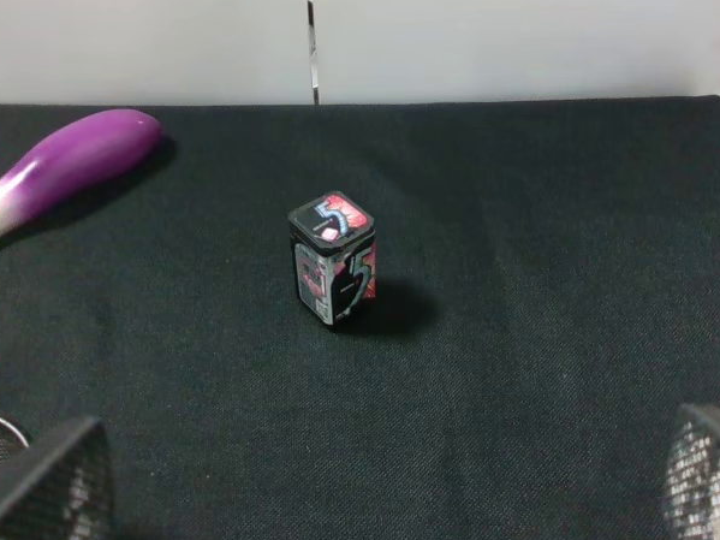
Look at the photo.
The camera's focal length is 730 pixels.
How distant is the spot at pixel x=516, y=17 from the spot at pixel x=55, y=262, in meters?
Roughly 0.427 m.

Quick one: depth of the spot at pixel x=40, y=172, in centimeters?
Roughly 54.6 cm.

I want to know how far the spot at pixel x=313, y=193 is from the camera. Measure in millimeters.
Roughly 585 mm.

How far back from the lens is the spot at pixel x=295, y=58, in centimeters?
Roughly 66.4 cm.

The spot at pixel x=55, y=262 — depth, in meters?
Roughly 0.529 m.

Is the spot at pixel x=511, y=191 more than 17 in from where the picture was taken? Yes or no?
Yes.

